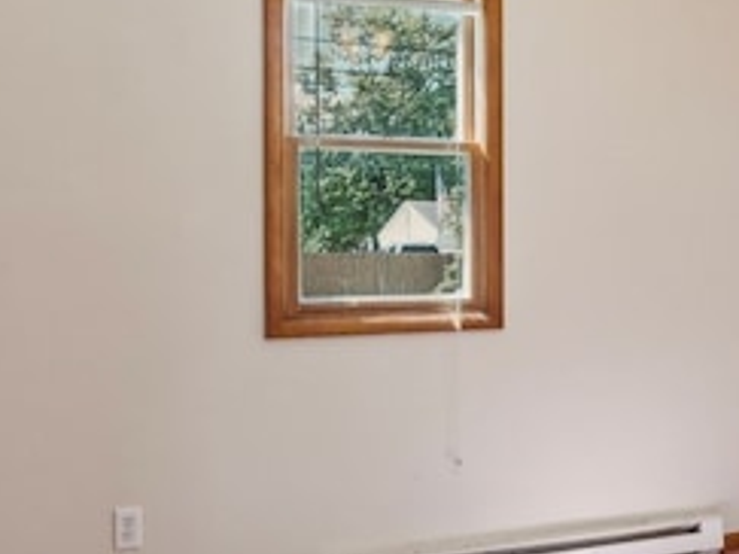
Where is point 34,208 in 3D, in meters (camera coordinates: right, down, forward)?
(-0.95, -0.20, 2.63)

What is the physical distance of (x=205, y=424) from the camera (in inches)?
112

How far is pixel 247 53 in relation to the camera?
2833 millimetres

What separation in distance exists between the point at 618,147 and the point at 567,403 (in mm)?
948

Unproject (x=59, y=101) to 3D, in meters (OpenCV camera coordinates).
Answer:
(-0.89, -0.50, 2.65)

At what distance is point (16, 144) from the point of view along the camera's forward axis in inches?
103

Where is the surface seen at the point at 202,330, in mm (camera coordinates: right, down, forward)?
(-504, 157, 2825)

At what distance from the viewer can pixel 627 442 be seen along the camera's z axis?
341cm

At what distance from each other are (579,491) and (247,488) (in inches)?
47.6

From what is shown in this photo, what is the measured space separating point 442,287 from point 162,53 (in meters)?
1.21

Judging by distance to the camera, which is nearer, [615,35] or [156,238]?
[156,238]

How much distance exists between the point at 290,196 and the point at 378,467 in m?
0.93

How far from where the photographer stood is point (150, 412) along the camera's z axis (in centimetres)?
278

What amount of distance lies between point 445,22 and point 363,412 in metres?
1.35

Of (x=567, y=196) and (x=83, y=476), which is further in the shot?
(x=567, y=196)

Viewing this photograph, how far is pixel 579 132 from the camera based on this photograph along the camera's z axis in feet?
10.8

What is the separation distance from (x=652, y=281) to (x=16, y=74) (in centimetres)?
229

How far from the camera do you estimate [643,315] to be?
11.2ft

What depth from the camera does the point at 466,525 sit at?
3.18 meters

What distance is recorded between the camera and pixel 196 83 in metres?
2.78

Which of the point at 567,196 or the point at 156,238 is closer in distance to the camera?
the point at 156,238
